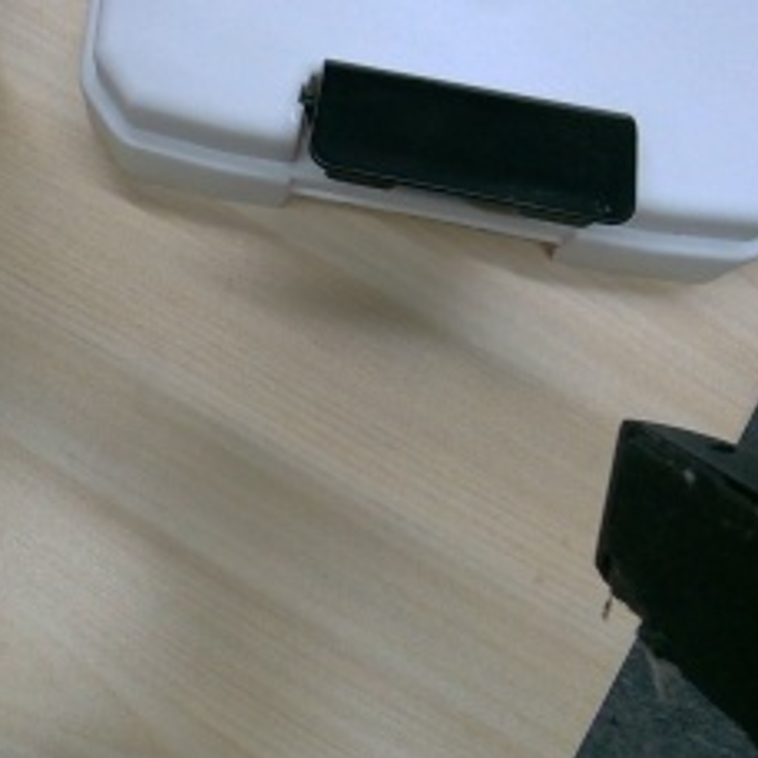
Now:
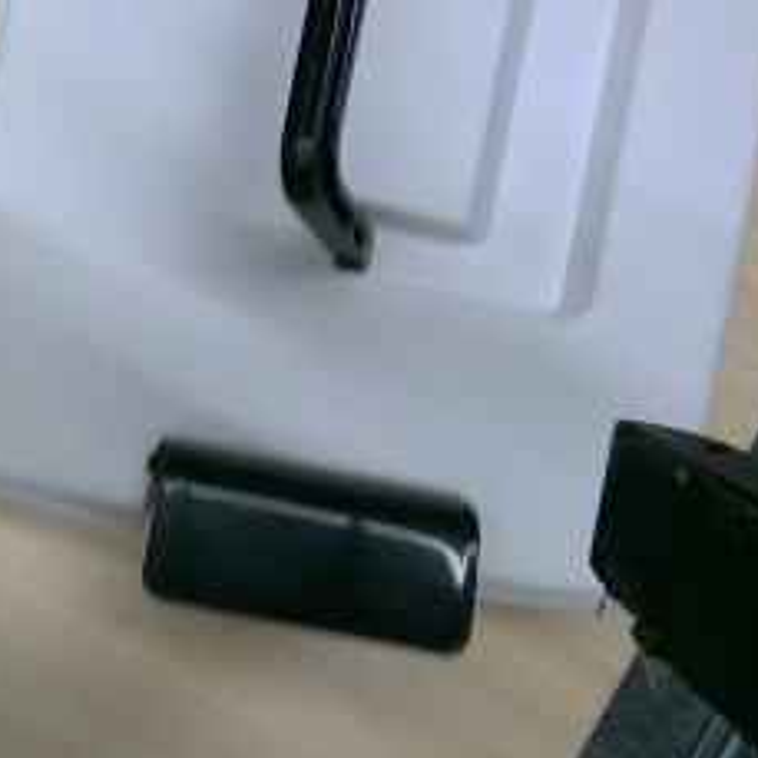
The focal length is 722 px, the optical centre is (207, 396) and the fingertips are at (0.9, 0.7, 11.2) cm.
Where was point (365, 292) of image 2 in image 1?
out of view
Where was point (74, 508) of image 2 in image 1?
[224, 155]
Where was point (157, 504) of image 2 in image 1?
[314, 117]
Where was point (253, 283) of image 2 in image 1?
out of view
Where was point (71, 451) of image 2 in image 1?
[227, 82]
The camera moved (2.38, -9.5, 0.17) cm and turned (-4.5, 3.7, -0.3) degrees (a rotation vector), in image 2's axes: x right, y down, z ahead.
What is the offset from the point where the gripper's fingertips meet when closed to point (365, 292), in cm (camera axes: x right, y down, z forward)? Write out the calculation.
In image 1: out of view, so can't triangulate
Estimated depth ≈ 15.8 cm
Right of the camera = (x − centre x) × depth ÷ focal length = (365 − 207) × 15.8 ÷ 722 = 3.5 cm
Down from the camera = (y − centre y) × depth ÷ focal length = (292 − 396) × 15.8 ÷ 722 = -2.3 cm
From the fingertips = (right, down, depth) − fingertips = (3.5, -2.3, 15.8) − (0.9, 0.7, 11.2) = (2.6, -3.0, 4.6) cm
Would the fingertips close on that exact spot? no
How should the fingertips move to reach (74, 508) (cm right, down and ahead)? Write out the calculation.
In image 1: (224, 155)
Lens distortion: small
With the camera's turn undone = (224, 155) rotated by (4.5, -3.7, 0.3) degrees = (179, 90)
Disparity in y = 90 − 508 = -418 px
Pixels from centre = 90 − 396 = -306 px
Depth = (focal length × move down − pixels from centre × move ahead) ÷ disparity = (722 × (-9.5) − (-306) × 0.17) ÷ (-418) = (-6859 − (-52.02)) ÷ (-418) = -6806.98 ÷ (-418) = 16.3 cm
Right of the camera = (x − centre x) × depth ÷ focal length = (74 − 207) × 16.3 ÷ 722 = -3.0 cm
Down from the camera = (y − centre y) × depth ÷ focal length = (508 − 396) × 16.3 ÷ 722 = 2.5 cm
From the fingertips = (right, down, depth) − fingertips = (-3.0, 2.5, 16.3) − (0.9, 0.7, 11.2) = (-3.9, 1.8, 5.1) cm
Would the fingertips close on that exact spot? no
